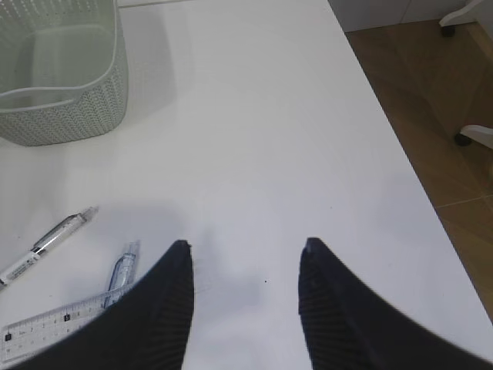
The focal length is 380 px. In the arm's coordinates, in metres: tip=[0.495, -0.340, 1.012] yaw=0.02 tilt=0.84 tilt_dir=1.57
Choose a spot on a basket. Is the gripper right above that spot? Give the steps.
Basket: pixel (64, 69)
Where the gripper would land: (232, 305)
Offset right in the image ≈ -0.202 m
Offset up in the image ≈ 0.271 m
Image right, in the arm's axes = (cos(yaw), sin(yaw)) = (cos(0.02), sin(0.02)) = (1.000, 0.020)
Image up, in the arm's axes = (-sin(yaw), cos(yaw)) = (-0.020, 1.000)
Move = offset right × image right + offset up × image up = -0.202 × (1.000, 0.020) + 0.271 × (-0.020, 1.000) = (-0.207, 0.267) m
Target = tip + move = (0.495, -0.340) + (-0.207, 0.267) = (0.288, -0.073) m
Distance to move = √((-0.207)² + 0.267²) = 0.338 m
Lined up (within 0.02 m)? 0.338 ≥ 0.02, so no
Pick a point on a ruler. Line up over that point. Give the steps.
Ruler: pixel (26, 337)
Where the gripper would land: (232, 305)
Offset right in the image ≈ -0.170 m
Offset up in the image ≈ -0.024 m
Image right, in the arm's axes = (cos(yaw), sin(yaw)) = (cos(0.02), sin(0.02)) = (1.000, 0.020)
Image up, in the arm's axes = (-sin(yaw), cos(yaw)) = (-0.020, 1.000)
Move = offset right × image right + offset up × image up = -0.170 × (1.000, 0.020) + (-0.024) × (-0.020, 1.000) = (-0.170, -0.027) m
Target = tip + move = (0.495, -0.340) + (-0.170, -0.027) = (0.325, -0.367) m
Distance to move = √((-0.170)² + (-0.027)²) = 0.172 m
Lined up to begin with (within 0.02 m)? 0.172 ≥ 0.02, so no
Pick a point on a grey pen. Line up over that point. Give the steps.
Grey pen: pixel (74, 221)
Where the gripper would land: (232, 305)
Offset right in the image ≈ -0.149 m
Offset up in the image ≈ 0.076 m
Image right, in the arm's axes = (cos(yaw), sin(yaw)) = (cos(0.02), sin(0.02)) = (1.000, 0.020)
Image up, in the arm's axes = (-sin(yaw), cos(yaw)) = (-0.020, 1.000)
Move = offset right × image right + offset up × image up = -0.149 × (1.000, 0.020) + 0.076 × (-0.020, 1.000) = (-0.151, 0.073) m
Target = tip + move = (0.495, -0.340) + (-0.151, 0.073) = (0.344, -0.267) m
Distance to move = √((-0.151)² + 0.073²) = 0.168 m
Lined up to begin with (within 0.02 m)? 0.168 ≥ 0.02, so no
